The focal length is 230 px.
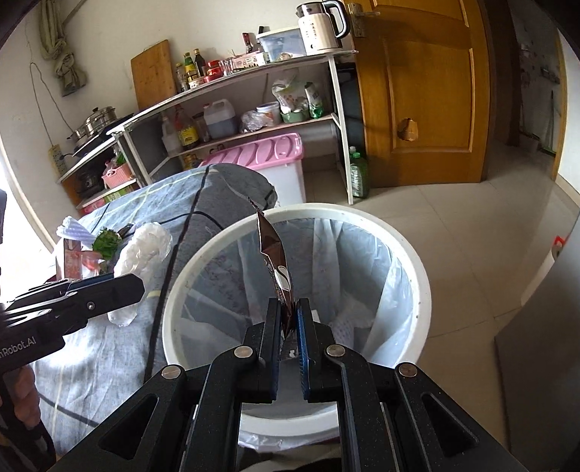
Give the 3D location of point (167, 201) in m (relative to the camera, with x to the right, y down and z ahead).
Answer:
(-0.231, -0.067, 0.394)

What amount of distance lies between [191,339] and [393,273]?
0.672ft

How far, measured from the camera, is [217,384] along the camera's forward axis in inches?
2.29

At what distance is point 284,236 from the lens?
11.59 inches

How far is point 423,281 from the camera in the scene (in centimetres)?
16.3

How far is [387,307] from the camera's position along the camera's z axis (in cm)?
21.3

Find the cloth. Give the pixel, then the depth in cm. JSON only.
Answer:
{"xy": [98, 353], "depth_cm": 16.3}

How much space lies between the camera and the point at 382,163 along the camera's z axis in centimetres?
109.7

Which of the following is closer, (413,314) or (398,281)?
(413,314)

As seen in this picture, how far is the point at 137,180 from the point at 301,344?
49.82 inches

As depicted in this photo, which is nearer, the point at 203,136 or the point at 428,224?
the point at 428,224

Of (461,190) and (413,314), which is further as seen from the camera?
(461,190)

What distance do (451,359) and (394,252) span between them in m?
0.57

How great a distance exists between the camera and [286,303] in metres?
0.11

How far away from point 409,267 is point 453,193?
1.21m

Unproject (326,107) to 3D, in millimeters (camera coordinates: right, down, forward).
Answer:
(204, -707, 1134)

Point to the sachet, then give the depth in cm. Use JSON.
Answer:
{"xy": [274, 255], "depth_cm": 12.5}

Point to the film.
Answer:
(144, 251)

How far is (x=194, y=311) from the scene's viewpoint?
0.22 meters

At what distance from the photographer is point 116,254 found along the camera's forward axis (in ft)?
0.97
